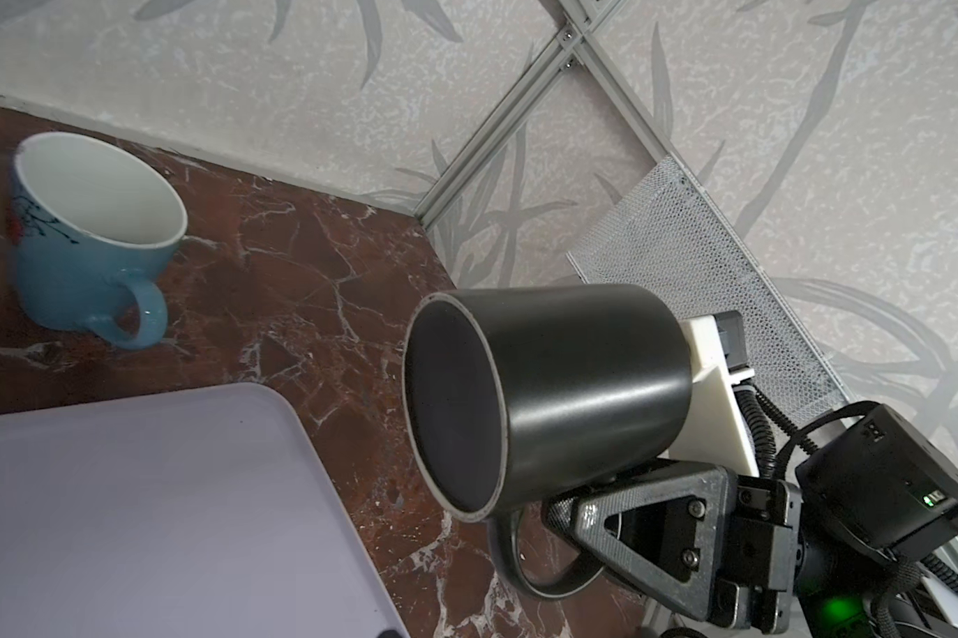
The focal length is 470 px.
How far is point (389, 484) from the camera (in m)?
0.467
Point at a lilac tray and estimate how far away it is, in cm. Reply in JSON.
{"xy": [121, 603], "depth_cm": 27.2}
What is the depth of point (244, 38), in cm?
47.9
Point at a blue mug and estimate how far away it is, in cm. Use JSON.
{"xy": [93, 240], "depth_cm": 26.5}
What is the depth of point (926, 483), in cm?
23.2
